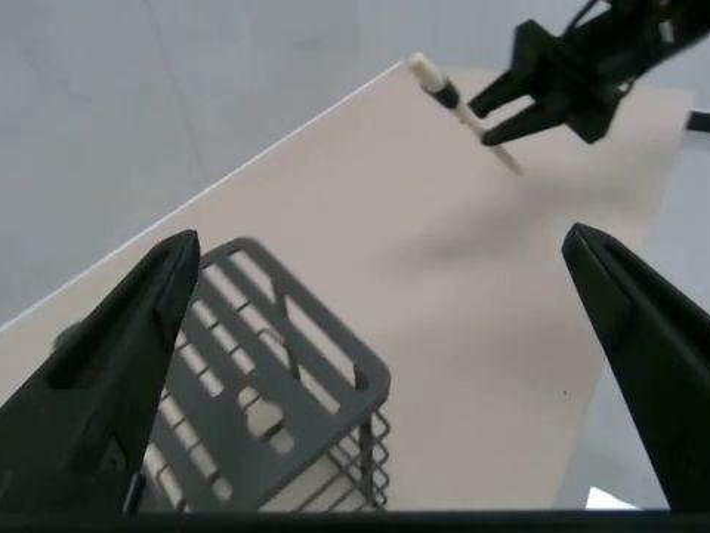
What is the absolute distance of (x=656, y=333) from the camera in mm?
91

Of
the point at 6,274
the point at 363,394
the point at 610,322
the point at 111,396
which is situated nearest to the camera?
the point at 111,396

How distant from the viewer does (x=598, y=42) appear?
1.366ft

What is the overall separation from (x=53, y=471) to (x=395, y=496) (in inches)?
13.52

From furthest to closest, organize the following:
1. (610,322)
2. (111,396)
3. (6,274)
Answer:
(6,274)
(610,322)
(111,396)

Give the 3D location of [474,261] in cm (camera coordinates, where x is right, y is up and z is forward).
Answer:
(14.4, 0.5, 58.2)

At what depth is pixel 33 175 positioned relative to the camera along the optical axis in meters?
0.565

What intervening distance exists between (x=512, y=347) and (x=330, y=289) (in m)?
0.213

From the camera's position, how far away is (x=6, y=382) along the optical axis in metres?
0.520

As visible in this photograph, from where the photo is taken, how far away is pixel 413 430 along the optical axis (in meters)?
0.407

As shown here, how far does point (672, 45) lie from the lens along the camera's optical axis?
1.343 ft

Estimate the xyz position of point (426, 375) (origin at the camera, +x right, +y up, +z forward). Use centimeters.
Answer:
(6.8, -10.3, 45.1)

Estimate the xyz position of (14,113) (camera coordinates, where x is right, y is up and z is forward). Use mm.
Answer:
(-382, 172, 535)

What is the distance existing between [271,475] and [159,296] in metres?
0.118

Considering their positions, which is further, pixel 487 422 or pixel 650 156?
pixel 650 156

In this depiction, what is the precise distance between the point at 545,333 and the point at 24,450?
47.4cm

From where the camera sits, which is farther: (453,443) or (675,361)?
(453,443)

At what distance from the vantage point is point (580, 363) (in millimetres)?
442

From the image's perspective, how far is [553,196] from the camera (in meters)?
0.665

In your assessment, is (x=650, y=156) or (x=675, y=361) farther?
(x=650, y=156)

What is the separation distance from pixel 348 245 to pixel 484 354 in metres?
0.245

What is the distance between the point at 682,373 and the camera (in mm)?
83
